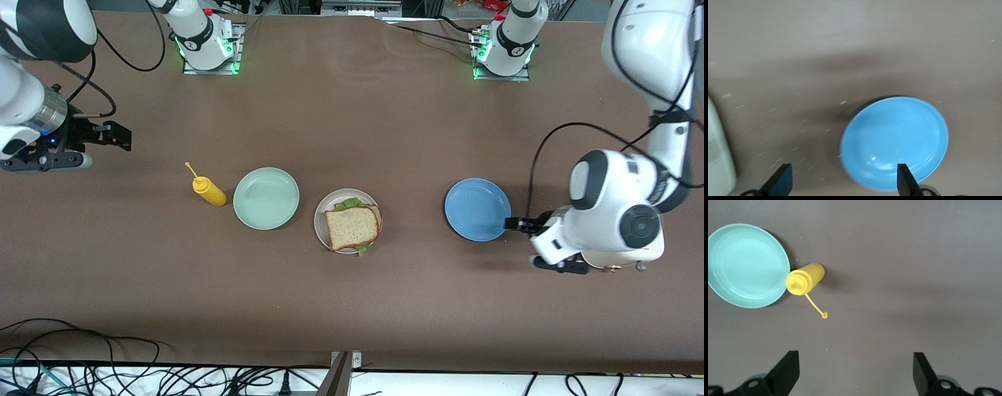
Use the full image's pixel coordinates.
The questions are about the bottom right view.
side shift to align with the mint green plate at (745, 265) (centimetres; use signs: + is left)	28.8
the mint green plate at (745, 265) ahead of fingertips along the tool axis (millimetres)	318
